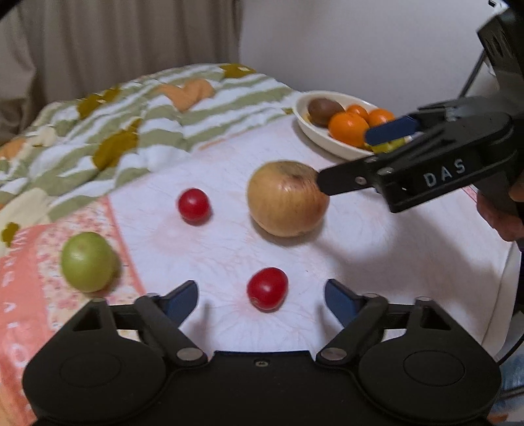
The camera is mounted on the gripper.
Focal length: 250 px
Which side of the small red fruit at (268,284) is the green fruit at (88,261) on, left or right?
left

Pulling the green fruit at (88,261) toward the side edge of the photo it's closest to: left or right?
left

